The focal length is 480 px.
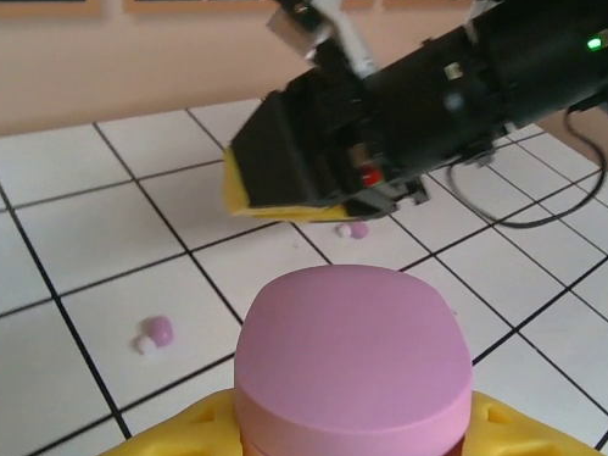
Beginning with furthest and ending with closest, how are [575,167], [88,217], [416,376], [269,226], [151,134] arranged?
1. [575,167]
2. [151,134]
3. [269,226]
4. [88,217]
5. [416,376]

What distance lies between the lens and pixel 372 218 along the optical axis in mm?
278

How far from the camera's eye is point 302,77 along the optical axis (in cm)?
23.7

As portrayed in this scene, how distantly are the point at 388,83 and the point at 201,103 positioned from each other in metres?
0.388

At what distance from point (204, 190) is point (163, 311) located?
5.61 inches

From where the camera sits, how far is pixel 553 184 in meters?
0.605

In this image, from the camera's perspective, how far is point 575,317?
428 millimetres

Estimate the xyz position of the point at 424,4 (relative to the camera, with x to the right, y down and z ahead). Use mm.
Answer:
(178, -328, 710)

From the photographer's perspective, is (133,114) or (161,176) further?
(133,114)

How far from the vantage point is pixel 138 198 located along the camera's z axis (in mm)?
427

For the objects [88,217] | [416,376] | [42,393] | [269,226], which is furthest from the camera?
[269,226]

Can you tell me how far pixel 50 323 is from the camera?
0.322 metres

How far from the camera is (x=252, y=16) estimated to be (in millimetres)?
545

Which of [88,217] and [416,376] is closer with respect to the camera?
[416,376]

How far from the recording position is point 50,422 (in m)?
0.276

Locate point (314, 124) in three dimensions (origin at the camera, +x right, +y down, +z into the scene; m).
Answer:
(0.006, -0.049, 0.235)

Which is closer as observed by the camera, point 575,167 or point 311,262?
point 311,262

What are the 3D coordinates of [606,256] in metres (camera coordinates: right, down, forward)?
(0.334, 0.031, 0.510)

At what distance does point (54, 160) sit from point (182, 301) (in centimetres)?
19.5

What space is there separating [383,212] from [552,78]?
105 millimetres

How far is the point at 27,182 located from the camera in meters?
0.414

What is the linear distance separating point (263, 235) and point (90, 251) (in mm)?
137

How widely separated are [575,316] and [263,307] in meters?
0.433
